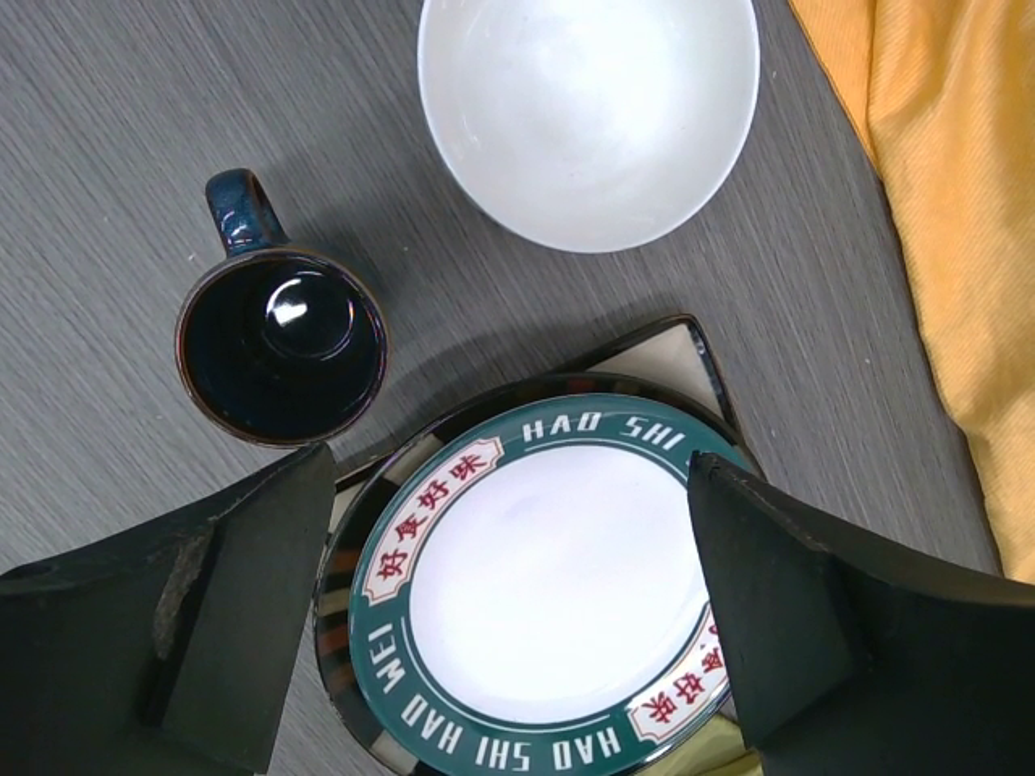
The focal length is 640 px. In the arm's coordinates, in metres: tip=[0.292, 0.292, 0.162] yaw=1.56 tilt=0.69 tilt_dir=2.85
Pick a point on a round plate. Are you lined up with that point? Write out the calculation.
Round plate: at (558, 584)
Spot straight below the gripper: (441, 359)
Gap right in the picture ≈ 0.052 m
Gap up in the picture ≈ -0.106 m
Picture right, in the arm's axes = (cos(yaw), sin(yaw)) = (cos(1.56), sin(1.56)) = (0.011, 1.000)
Picture up, in the arm's axes = (-sin(yaw), cos(yaw)) = (-1.000, 0.011)
Move = gap right · picture right + gap up · picture up = 0.052 · (0.011, 1.000) + (-0.106) · (-1.000, 0.011) = (0.107, 0.051) m
Target = tip + move = (0.292, 0.292) + (0.107, 0.051) = (0.399, 0.343) m
Distance to move = √(0.107² + 0.051²) = 0.119 m
Lined up (within 0.02 m)? 0.119 ≥ 0.02, so no
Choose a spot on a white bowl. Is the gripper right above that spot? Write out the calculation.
White bowl: at (591, 113)
Spot straight below the gripper: (441, 359)
Gap right in the picture ≈ 0.062 m
Gap up in the picture ≈ 0.105 m
Picture right, in the arm's axes = (cos(yaw), sin(yaw)) = (cos(1.56), sin(1.56)) = (0.011, 1.000)
Picture up, in the arm's axes = (-sin(yaw), cos(yaw)) = (-1.000, 0.011)
Move = gap right · picture right + gap up · picture up = 0.062 · (0.011, 1.000) + 0.105 · (-1.000, 0.011) = (-0.104, 0.063) m
Target = tip + move = (0.292, 0.292) + (-0.104, 0.063) = (0.188, 0.355) m
Distance to move = √((-0.104)² + 0.063²) = 0.122 m
Lined up (within 0.02 m)? 0.122 ≥ 0.02, so no
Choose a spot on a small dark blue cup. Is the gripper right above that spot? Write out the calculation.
Small dark blue cup: at (283, 346)
Spot straight below the gripper: (441, 359)
Gap right in the picture ≈ -0.064 m
Gap up in the picture ≈ 0.010 m
Picture right, in the arm's axes = (cos(yaw), sin(yaw)) = (cos(1.56), sin(1.56)) = (0.011, 1.000)
Picture up, in the arm's axes = (-sin(yaw), cos(yaw)) = (-1.000, 0.011)
Move = gap right · picture right + gap up · picture up = -0.064 · (0.011, 1.000) + 0.010 · (-1.000, 0.011) = (-0.011, -0.064) m
Target = tip + move = (0.292, 0.292) + (-0.011, -0.064) = (0.281, 0.228) m
Distance to move = √((-0.011)² + (-0.064)²) = 0.065 m
Lined up (within 0.02 m)? 0.065 ≥ 0.02, so no
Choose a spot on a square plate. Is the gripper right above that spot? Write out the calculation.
Square plate: at (688, 346)
Spot straight below the gripper: (441, 359)
Gap right in the picture ≈ 0.111 m
Gap up in the picture ≈ 0.006 m
Picture right, in the arm's axes = (cos(yaw), sin(yaw)) = (cos(1.56), sin(1.56)) = (0.011, 1.000)
Picture up, in the arm's axes = (-sin(yaw), cos(yaw)) = (-1.000, 0.011)
Move = gap right · picture right + gap up · picture up = 0.111 · (0.011, 1.000) + 0.006 · (-1.000, 0.011) = (-0.005, 0.111) m
Target = tip + move = (0.292, 0.292) + (-0.005, 0.111) = (0.287, 0.403) m
Distance to move = √((-0.005)² + 0.111²) = 0.111 m
Lined up (within 0.02 m)? 0.111 ≥ 0.02, so no
